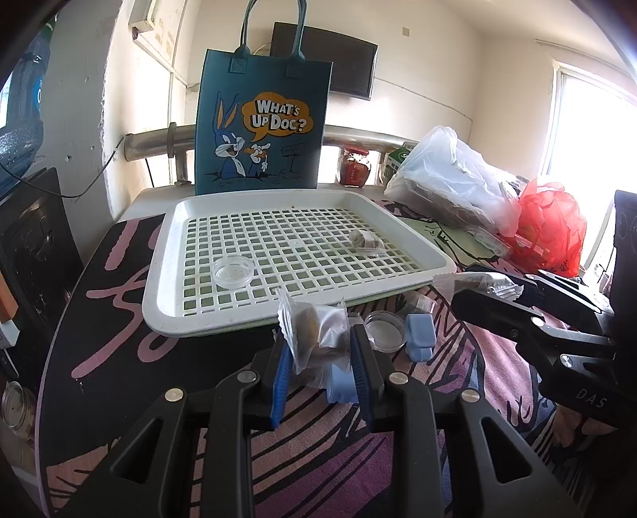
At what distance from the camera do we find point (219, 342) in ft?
0.575

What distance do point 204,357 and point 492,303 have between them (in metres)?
0.190

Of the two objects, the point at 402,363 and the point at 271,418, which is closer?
the point at 271,418

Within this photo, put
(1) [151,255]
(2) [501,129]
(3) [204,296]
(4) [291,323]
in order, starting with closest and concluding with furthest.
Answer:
(4) [291,323] → (3) [204,296] → (1) [151,255] → (2) [501,129]

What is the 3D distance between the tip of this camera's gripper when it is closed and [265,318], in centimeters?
4.7

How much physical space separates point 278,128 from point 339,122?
137.7cm

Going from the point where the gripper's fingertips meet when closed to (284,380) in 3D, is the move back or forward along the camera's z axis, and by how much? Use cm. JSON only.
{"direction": "back", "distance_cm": 4.5}

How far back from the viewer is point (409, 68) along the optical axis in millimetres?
1434

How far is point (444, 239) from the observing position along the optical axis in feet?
1.274

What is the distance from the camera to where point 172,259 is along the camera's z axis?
0.717ft

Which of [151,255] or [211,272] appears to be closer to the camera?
[211,272]

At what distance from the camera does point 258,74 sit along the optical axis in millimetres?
347

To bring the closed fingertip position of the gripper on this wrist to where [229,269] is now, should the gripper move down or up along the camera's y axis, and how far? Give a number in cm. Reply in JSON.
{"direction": "up", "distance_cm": 3.3}

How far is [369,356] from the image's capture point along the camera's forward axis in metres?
0.093

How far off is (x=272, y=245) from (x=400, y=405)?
24.4cm

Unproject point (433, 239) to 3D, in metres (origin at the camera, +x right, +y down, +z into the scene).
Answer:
(0.200, -0.049, 0.397)

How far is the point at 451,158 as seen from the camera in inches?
16.02

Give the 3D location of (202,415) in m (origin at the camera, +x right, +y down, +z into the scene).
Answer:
(-0.039, 0.049, 0.063)

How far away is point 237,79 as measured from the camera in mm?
336

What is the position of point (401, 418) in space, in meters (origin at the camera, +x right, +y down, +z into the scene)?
(0.024, 0.046, 0.061)

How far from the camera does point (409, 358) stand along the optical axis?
7.39 inches

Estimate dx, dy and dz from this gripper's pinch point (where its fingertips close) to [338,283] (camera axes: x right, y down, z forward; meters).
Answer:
(0.018, -0.019, 0.109)

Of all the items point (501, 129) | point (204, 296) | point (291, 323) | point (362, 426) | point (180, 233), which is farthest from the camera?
point (501, 129)

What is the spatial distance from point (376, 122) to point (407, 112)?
13.84 inches

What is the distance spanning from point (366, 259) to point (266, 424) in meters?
0.239

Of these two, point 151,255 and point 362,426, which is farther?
point 151,255

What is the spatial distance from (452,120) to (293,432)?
2700 millimetres
